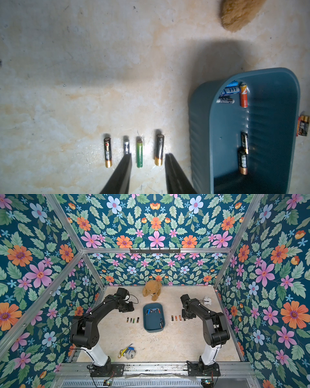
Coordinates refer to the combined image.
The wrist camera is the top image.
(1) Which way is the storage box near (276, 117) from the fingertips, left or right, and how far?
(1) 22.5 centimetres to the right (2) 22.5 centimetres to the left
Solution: (1)
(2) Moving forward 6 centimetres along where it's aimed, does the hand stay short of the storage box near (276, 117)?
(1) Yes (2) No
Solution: (1)
